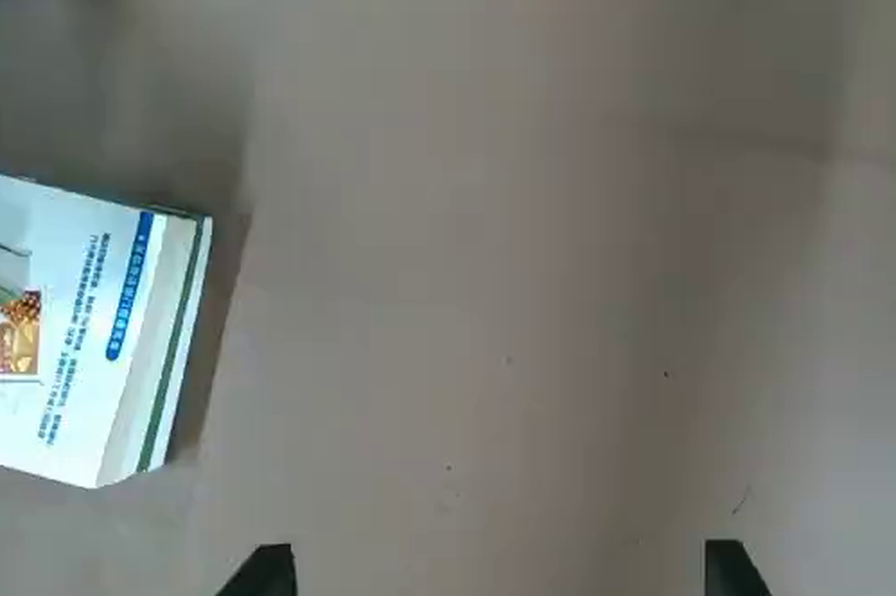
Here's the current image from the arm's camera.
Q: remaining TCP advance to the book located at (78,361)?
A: Approx. 25.4 cm.
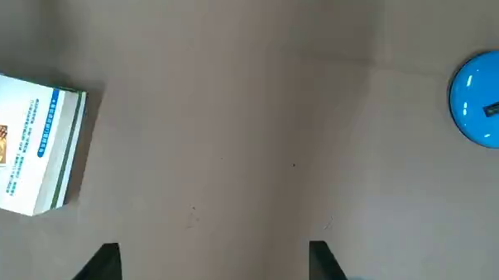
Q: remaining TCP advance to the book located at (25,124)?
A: Approx. 26.2 cm.
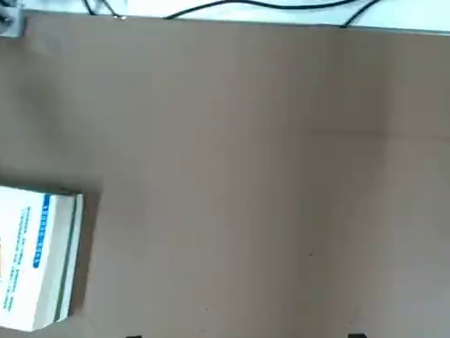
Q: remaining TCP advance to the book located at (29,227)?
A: Approx. 26.6 cm.
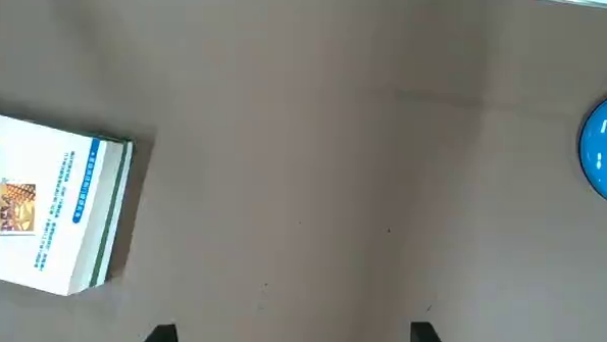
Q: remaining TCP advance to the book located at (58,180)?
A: Approx. 26.3 cm.
